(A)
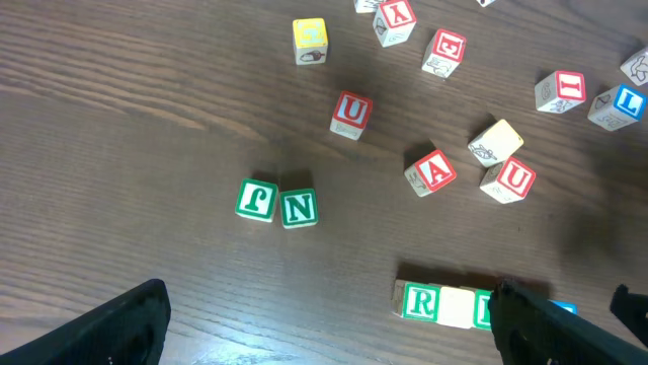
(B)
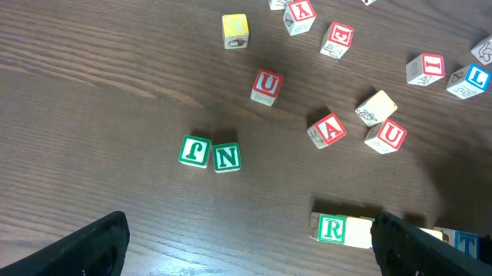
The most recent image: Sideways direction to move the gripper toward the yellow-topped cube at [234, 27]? Left
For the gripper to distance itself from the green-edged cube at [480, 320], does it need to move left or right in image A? Left
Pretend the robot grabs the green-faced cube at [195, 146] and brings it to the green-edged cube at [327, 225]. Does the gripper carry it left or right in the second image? Right
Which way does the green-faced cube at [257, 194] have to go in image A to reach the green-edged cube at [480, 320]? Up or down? Down
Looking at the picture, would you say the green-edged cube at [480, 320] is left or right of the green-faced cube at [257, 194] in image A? Right
